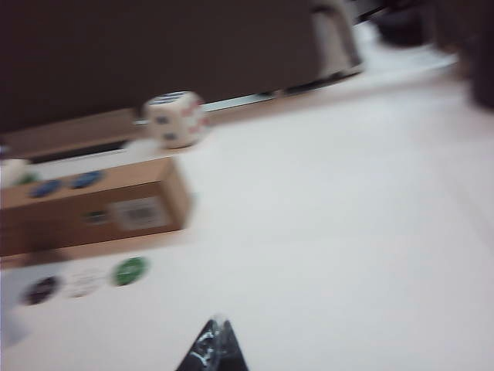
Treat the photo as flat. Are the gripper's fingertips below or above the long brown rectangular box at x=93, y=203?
Below

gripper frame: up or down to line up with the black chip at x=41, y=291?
Down

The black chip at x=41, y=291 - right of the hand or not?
No

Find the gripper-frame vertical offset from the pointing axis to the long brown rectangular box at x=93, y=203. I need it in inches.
5.8 in down

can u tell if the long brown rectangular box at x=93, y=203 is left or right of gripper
Left

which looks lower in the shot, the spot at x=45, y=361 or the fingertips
The spot at x=45, y=361

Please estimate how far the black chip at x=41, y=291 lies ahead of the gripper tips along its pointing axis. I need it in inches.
7.7 in

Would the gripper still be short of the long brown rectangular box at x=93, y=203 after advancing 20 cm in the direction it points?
Yes

